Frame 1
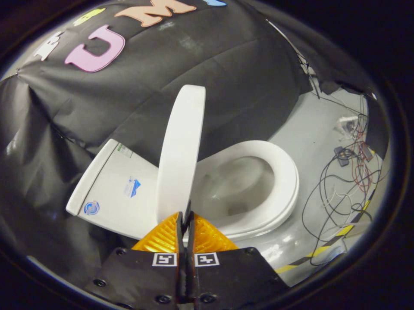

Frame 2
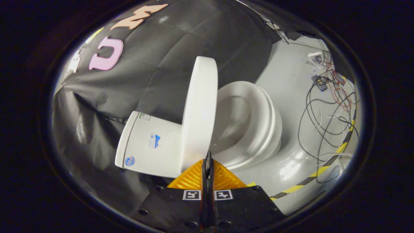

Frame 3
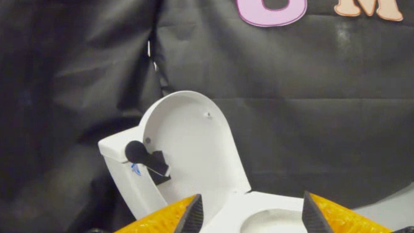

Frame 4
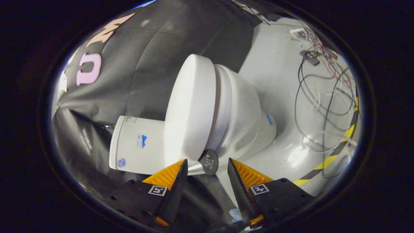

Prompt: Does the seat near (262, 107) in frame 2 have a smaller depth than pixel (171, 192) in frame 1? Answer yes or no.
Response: No.

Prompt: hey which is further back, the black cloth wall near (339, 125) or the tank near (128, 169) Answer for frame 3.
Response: black cloth wall

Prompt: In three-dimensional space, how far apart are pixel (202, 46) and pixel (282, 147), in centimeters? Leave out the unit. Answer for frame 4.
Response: 73.4

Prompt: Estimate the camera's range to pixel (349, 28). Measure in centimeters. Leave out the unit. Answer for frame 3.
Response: 54.2

